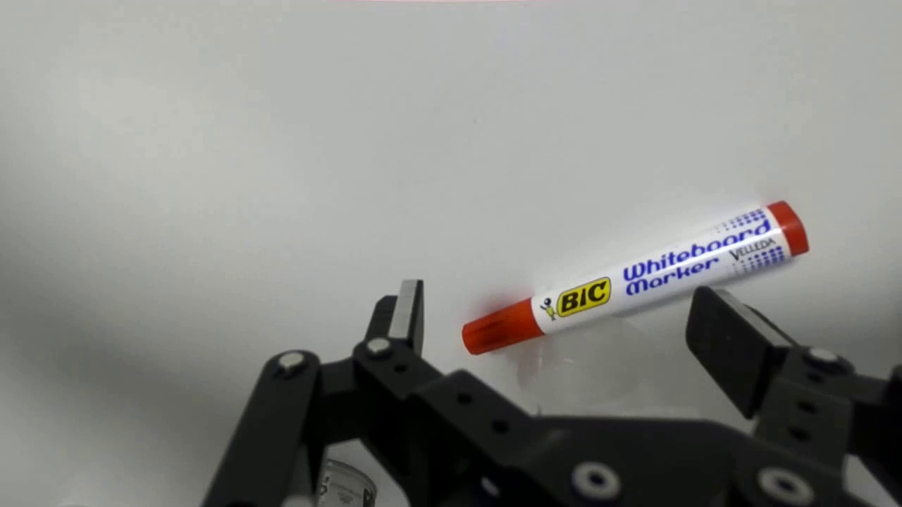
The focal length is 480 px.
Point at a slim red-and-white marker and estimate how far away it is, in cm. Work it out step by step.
Position in the image: (659, 282)
Edges: (462, 332), (802, 225)
Span in pixels = sqrt((802 - 462)**2 + (332 - 225)**2) = 356 px
Actual span ~ 13.7 cm
Distance from the camera = focal length * actual span / span in pixels = 480 * 13.7 / 356 = 18.5 cm
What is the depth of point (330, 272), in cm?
22.3
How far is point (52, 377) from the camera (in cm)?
30.4
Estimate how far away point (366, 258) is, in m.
0.216
